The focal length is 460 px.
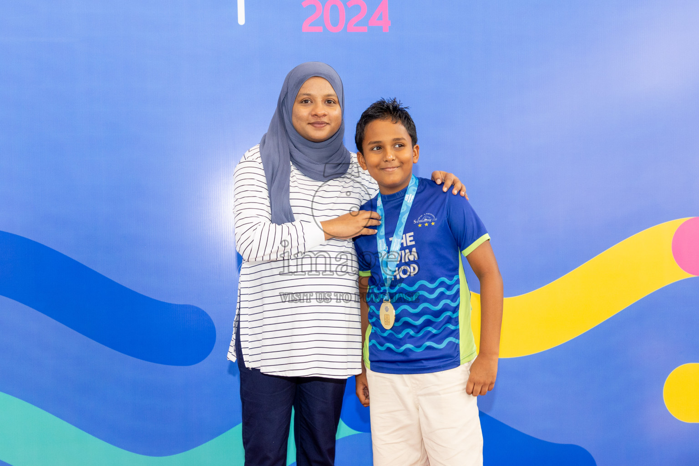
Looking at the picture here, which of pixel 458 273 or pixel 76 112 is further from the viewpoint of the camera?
pixel 76 112

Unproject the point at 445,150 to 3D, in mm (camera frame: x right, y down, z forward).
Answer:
(431, -368, 2055)

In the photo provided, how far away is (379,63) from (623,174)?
121 centimetres

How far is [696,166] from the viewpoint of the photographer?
2.10m

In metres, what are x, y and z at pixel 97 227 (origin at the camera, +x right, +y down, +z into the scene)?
(-1.09, -0.02, 1.97)

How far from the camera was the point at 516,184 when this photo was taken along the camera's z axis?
2.06m

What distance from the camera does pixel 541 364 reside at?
2061mm

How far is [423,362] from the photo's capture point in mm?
1311

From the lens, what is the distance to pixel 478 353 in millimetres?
1427

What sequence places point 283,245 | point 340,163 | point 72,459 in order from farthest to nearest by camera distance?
point 72,459 → point 340,163 → point 283,245

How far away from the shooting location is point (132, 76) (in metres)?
1.98

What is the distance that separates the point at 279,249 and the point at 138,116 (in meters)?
1.15

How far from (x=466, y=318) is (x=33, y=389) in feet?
6.06

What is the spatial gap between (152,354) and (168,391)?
0.57 ft

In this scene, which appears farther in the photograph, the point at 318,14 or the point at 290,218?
the point at 318,14

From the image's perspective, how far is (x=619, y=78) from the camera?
2.08 m

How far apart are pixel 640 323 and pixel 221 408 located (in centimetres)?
191

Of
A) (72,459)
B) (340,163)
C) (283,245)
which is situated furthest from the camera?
(72,459)

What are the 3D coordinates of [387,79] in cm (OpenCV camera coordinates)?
(17, -68, 204)

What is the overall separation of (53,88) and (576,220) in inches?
92.9

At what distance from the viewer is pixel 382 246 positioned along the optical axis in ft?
4.58

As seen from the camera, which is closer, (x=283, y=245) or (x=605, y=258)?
(x=283, y=245)

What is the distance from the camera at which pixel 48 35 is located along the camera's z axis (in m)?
1.95
